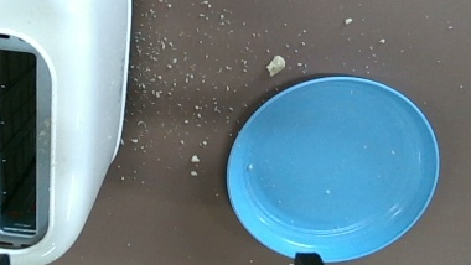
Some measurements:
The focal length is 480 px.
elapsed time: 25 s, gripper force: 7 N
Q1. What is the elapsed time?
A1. 25 s

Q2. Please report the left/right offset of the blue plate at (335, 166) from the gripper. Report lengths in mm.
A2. Should be 157 millimeters right.

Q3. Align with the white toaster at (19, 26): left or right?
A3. From what I can see, left.

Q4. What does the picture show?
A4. A blue plate and part of a white toaster-like appliance sit on a brown surface scattered with crumbs.

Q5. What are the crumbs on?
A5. The brown surface

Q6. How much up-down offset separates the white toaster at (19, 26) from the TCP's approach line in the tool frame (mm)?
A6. Looks like 84 millimeters up.

